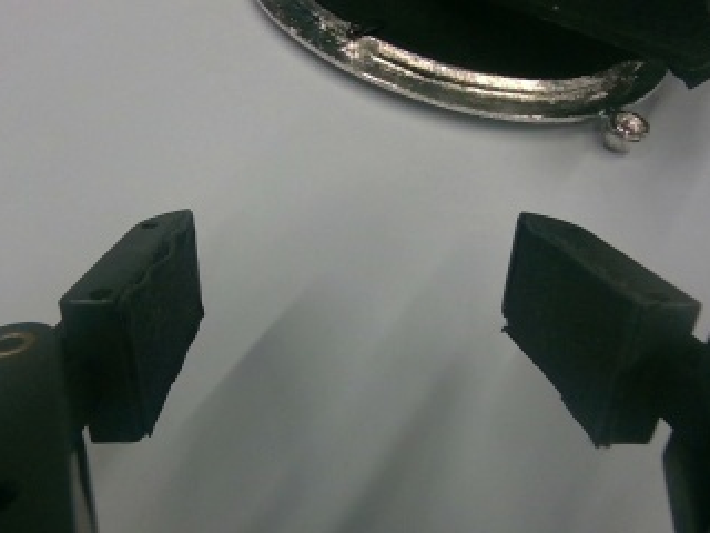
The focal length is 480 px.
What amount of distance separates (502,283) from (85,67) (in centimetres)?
16.0

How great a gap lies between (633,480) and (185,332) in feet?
0.327

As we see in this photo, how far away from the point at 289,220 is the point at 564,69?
0.346ft

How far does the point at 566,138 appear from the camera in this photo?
0.531ft

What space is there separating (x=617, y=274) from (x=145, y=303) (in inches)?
2.77

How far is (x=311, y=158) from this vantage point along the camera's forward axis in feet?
0.493

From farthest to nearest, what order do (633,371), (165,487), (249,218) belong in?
(249,218)
(165,487)
(633,371)

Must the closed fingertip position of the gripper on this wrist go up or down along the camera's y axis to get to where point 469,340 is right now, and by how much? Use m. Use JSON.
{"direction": "down", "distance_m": 0.023}

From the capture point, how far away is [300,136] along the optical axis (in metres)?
0.155

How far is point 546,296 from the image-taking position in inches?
3.34

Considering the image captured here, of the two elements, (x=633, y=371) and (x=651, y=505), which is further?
(x=651, y=505)

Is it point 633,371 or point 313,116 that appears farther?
point 313,116

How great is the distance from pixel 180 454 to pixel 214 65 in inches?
5.25

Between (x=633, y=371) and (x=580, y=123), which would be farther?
(x=580, y=123)

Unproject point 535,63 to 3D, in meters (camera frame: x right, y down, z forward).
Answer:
(0.060, -0.068, 0.164)

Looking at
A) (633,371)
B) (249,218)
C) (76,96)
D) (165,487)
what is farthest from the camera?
(76,96)

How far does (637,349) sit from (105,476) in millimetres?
103

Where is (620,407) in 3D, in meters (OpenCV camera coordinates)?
(0.038, 0.021, 0.072)

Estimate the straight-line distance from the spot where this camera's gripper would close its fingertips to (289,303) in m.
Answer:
0.026

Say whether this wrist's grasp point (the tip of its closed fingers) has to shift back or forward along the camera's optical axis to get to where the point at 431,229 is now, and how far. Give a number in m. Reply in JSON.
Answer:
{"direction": "forward", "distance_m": 0.031}

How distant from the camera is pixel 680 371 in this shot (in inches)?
2.75

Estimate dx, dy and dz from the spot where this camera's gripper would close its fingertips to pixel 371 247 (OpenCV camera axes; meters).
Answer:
(0.007, -0.001, 0.027)

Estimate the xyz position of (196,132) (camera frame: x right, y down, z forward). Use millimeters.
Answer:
(-52, -44, 153)

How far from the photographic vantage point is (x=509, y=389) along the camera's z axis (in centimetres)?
11.7

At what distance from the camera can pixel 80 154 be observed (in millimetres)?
145

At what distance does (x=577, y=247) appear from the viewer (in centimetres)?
8.2

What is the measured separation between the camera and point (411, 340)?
0.398ft
